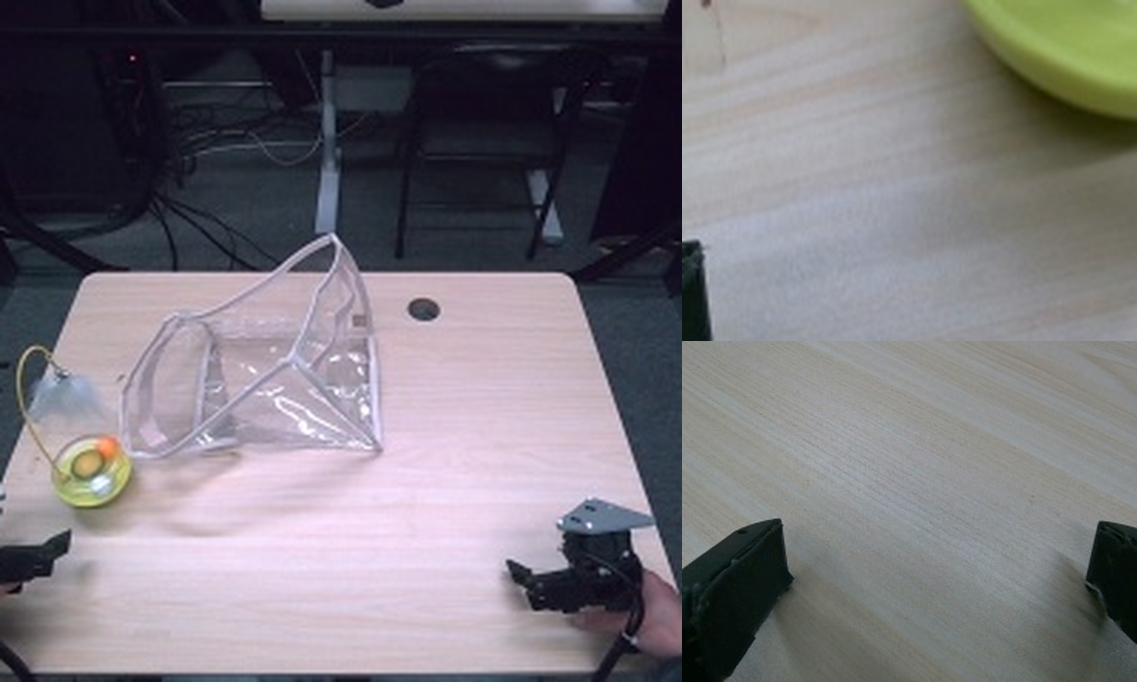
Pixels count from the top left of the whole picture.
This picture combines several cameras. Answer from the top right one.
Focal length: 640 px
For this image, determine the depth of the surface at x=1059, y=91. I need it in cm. 12.1
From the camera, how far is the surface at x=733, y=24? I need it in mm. 167
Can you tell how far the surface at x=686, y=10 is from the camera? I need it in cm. 17.0
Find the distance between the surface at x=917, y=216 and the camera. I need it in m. 0.139
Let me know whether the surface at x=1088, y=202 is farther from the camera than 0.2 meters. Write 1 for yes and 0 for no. 0
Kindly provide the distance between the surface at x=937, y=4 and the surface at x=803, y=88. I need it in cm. 4.2
